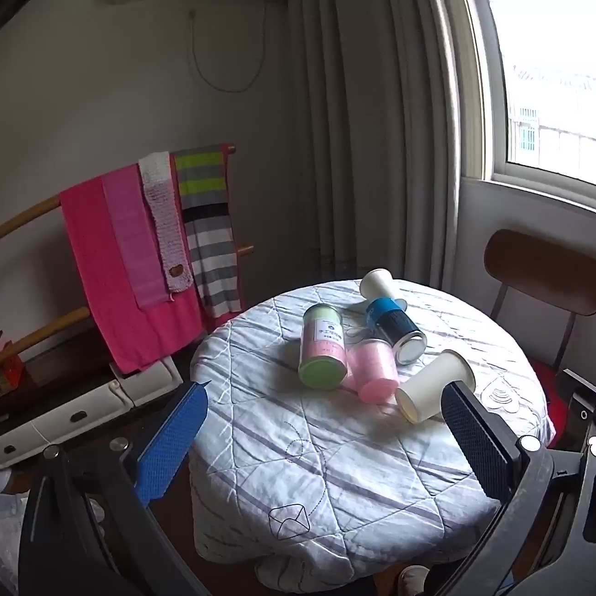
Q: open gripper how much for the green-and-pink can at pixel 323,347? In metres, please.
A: 0.062 meters.
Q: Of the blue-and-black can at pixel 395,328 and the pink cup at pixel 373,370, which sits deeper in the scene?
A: The blue-and-black can.
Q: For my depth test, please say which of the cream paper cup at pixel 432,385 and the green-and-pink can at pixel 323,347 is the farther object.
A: The green-and-pink can.
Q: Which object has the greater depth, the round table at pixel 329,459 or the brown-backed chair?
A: The brown-backed chair.
